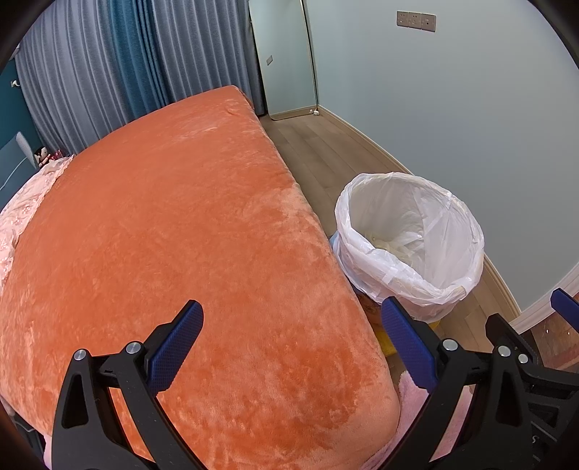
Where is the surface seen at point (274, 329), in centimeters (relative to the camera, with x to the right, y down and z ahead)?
(-1.8, 11.0, 24.5)

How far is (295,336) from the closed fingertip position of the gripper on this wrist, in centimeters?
13.5

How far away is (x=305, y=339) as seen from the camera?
0.235 meters

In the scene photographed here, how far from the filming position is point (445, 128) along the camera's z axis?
0.736 m

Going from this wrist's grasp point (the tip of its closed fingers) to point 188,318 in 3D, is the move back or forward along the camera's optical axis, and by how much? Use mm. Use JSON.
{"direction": "back", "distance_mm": 42}

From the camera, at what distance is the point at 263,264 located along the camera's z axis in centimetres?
30.8

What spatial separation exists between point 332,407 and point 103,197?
0.768 m

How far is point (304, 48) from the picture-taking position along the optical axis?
4.855 ft

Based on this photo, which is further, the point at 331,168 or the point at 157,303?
the point at 331,168

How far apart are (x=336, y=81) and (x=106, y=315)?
6.247 ft

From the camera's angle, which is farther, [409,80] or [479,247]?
[409,80]

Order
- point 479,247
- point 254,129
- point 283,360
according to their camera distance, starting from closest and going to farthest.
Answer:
point 283,360
point 479,247
point 254,129

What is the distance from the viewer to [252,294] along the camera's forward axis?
27.8 centimetres

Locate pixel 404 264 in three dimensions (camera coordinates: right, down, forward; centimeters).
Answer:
(13.8, 3.5, 24.2)

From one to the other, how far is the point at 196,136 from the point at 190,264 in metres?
0.525

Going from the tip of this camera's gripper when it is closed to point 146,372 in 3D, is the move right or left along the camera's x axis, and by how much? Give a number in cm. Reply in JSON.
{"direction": "left", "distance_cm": 4.9}

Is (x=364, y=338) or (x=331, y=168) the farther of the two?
(x=331, y=168)

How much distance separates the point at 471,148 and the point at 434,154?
0.234 m

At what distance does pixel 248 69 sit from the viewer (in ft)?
4.932

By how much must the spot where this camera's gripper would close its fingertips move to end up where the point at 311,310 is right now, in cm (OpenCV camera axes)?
(2.6, 5.6, 12.9)

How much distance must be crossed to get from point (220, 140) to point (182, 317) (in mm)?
615

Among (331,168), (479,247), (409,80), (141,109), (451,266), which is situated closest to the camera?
(479,247)

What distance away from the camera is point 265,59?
147.8 cm

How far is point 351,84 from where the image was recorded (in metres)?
1.266

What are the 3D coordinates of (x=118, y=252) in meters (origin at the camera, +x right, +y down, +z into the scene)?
(-0.349, 0.036, 0.354)

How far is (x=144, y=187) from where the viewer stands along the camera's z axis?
491 mm

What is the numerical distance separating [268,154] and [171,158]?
0.309m
